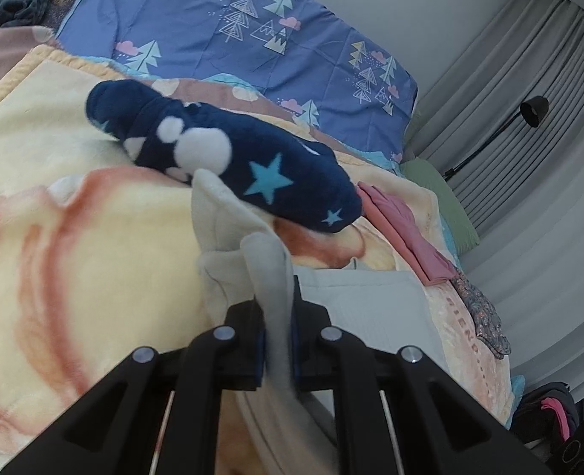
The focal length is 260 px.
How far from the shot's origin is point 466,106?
112.3 centimetres

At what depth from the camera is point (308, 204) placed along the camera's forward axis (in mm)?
307

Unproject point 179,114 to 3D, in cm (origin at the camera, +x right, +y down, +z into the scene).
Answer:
(-12.1, -13.2, 24.2)

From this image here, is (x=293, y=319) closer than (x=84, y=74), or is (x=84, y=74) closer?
(x=293, y=319)

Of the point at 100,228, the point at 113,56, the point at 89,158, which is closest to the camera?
the point at 100,228

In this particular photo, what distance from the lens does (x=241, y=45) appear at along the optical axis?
0.682 meters

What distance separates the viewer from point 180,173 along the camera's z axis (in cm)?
26.8

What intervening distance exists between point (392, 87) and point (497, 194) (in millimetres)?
742

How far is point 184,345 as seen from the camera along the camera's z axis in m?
0.174

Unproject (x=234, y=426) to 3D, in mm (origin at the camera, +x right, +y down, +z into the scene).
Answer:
(-39, 142, 154)

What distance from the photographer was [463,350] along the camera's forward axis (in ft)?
1.293

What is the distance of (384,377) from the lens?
7.2 centimetres

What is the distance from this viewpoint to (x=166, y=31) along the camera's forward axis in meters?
0.547

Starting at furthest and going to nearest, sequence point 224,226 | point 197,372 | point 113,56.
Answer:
point 113,56
point 224,226
point 197,372

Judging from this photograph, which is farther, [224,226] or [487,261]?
[487,261]

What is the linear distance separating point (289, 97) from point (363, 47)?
0.440 metres

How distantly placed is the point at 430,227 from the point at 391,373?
34.39 inches

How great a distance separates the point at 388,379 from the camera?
0.234 feet

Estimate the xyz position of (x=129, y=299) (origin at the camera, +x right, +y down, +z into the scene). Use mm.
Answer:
(-119, 49, 163)

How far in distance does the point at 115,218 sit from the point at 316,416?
0.680 ft

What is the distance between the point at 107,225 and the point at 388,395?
8.79 inches

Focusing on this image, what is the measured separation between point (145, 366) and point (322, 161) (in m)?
0.292

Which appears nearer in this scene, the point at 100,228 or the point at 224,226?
the point at 224,226
